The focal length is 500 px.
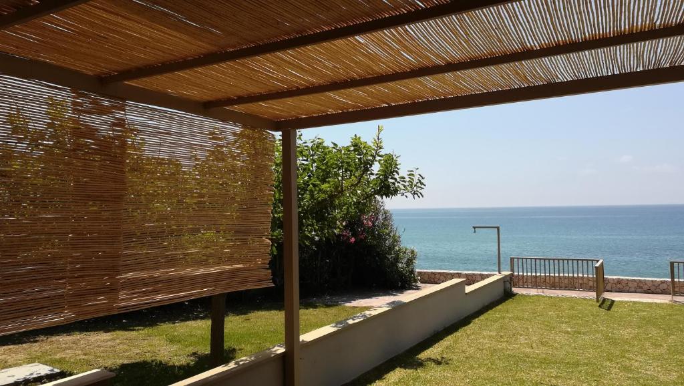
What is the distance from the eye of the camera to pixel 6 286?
8.09ft

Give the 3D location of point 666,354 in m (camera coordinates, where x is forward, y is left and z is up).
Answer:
(6.23, -4.09, -2.04)

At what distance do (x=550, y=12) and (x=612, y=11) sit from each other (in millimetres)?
256

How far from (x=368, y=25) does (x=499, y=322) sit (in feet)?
23.0

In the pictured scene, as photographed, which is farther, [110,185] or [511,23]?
[110,185]

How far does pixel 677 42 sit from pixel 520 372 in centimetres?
417

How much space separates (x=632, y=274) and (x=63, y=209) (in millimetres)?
44363

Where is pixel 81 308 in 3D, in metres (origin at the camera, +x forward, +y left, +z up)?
(2.78, 1.47, -0.65)

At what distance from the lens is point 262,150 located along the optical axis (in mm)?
4129

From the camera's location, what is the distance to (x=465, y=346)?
6.62m

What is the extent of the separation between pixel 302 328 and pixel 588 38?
6.04 metres

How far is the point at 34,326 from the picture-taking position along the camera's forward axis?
2553mm

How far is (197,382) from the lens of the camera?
3332 mm

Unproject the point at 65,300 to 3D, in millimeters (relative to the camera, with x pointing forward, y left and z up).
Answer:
(2713, 1513, -591)

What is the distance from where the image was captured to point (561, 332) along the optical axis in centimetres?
745

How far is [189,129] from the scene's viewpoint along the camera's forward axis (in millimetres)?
3531

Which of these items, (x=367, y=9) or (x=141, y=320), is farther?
(x=141, y=320)

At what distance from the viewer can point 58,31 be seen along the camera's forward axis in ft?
7.35

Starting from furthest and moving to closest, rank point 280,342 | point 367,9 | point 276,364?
point 280,342 > point 276,364 > point 367,9

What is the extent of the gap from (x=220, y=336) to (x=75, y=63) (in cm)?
356

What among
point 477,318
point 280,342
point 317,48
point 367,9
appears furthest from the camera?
point 477,318

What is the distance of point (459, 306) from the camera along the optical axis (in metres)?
8.33

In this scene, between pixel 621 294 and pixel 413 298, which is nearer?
pixel 413 298
